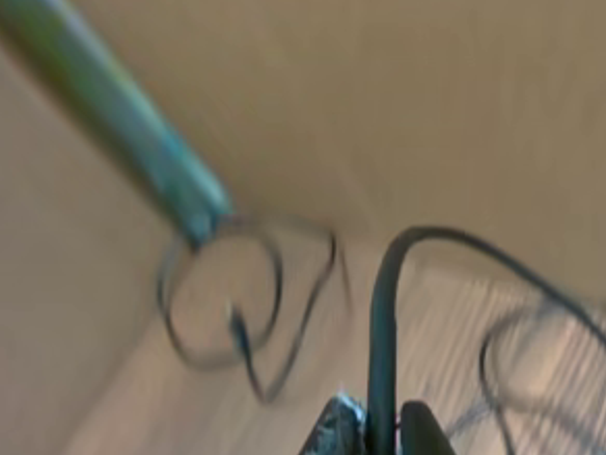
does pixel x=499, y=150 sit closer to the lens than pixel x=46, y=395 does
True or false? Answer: true
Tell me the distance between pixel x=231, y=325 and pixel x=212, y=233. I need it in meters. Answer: Best guess: 0.127 metres.
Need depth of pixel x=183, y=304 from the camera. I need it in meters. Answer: It's about 0.741 metres away.
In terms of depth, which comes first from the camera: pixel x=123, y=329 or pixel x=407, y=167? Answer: The closer one is pixel x=407, y=167.
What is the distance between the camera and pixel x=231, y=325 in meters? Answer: It's roughly 0.700 metres from the lens.
